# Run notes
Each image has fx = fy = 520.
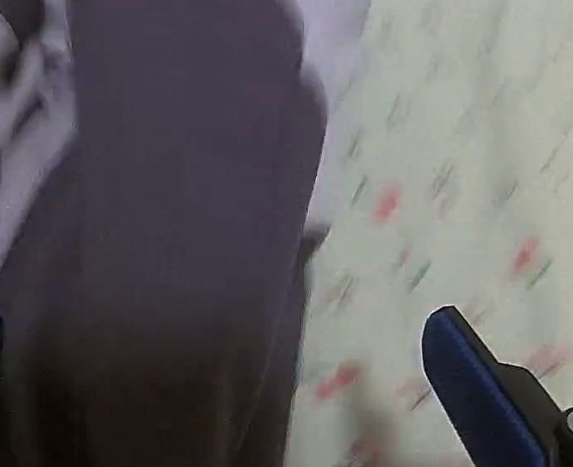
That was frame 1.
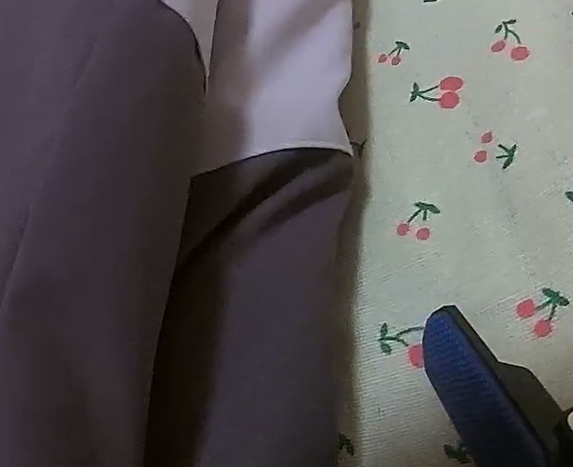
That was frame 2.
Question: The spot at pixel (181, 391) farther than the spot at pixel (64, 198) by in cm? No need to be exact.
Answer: 2 cm

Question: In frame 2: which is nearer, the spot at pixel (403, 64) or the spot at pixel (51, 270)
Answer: the spot at pixel (51, 270)

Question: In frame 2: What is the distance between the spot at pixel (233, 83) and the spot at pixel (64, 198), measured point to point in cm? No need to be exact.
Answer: 6 cm

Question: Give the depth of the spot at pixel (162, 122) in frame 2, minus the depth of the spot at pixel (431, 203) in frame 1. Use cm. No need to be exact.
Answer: -12 cm

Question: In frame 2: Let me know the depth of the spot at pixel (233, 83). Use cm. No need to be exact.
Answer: 12 cm

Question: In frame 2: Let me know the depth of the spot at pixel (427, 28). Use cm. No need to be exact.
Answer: 17 cm

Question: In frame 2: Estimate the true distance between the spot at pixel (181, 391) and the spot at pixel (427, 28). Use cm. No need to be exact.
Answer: 14 cm

